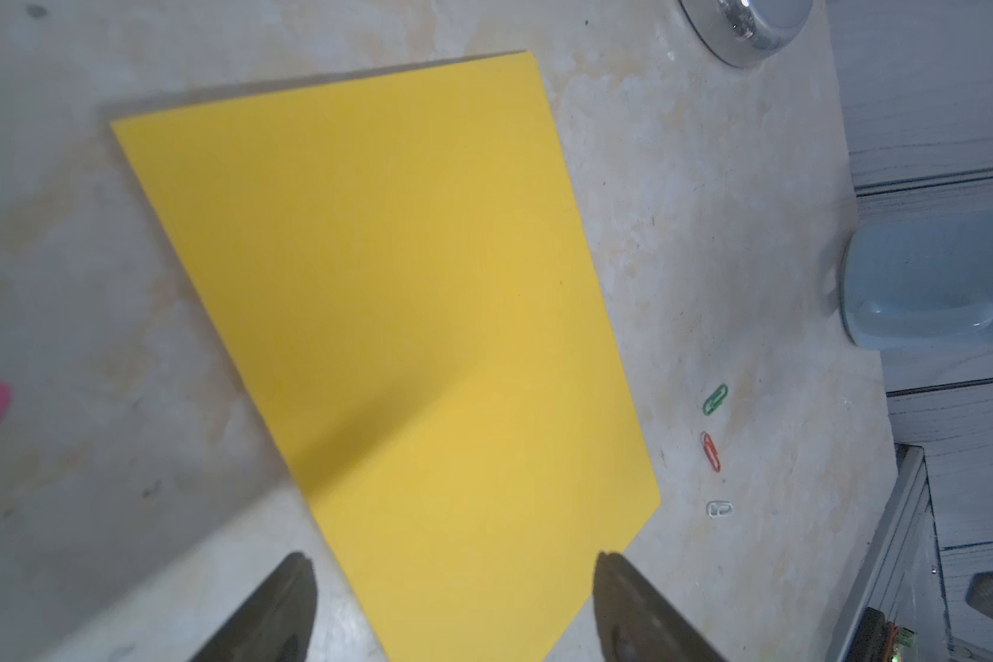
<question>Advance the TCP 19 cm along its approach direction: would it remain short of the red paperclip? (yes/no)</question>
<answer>no</answer>
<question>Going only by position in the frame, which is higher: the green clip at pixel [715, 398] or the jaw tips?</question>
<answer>the green clip at pixel [715, 398]</answer>
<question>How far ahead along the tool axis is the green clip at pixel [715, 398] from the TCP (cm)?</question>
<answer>13.1</answer>
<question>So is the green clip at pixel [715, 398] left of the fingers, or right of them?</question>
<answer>right</answer>
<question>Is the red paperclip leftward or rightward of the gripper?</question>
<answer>right</answer>
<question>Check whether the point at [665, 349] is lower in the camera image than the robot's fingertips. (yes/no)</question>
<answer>no</answer>
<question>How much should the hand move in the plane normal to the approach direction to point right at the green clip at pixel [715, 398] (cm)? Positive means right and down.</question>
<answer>(15.8, 4.4)</answer>
